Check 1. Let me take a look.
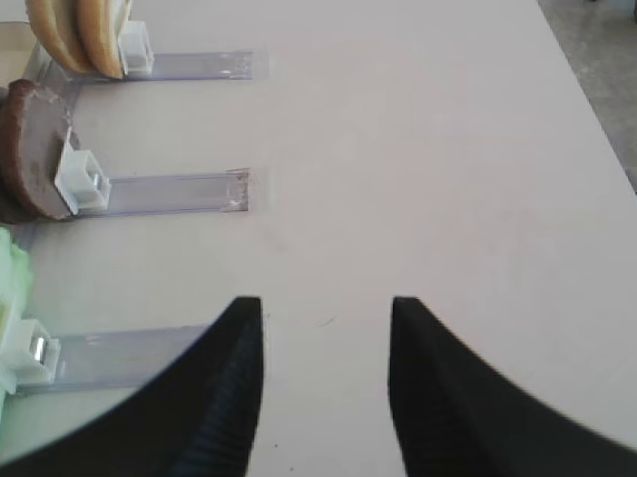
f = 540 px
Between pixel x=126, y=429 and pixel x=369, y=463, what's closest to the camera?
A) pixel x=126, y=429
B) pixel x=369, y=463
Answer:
A
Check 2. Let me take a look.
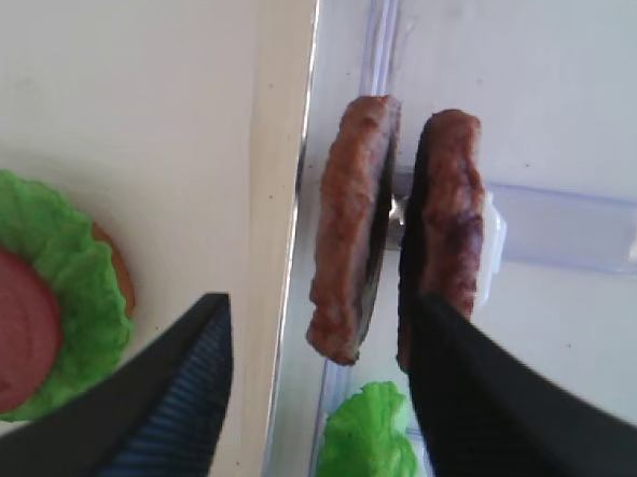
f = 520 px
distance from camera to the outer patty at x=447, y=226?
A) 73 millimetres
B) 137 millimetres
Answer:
B
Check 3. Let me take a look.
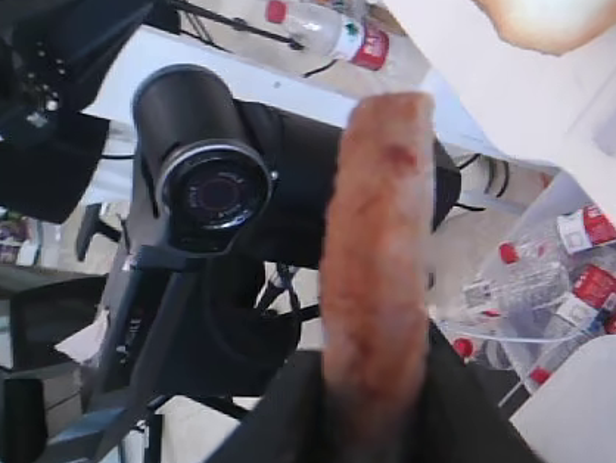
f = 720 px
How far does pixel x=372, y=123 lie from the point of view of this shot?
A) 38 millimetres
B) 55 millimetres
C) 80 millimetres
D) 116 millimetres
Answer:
D
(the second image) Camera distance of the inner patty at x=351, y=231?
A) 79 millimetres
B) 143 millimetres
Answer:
B
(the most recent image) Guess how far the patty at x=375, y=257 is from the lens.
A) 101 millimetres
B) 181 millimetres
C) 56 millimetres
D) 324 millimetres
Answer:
A
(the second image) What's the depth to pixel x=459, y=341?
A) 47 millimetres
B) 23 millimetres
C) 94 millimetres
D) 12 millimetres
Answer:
C
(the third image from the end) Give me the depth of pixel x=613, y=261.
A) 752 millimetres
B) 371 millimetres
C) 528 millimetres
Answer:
B
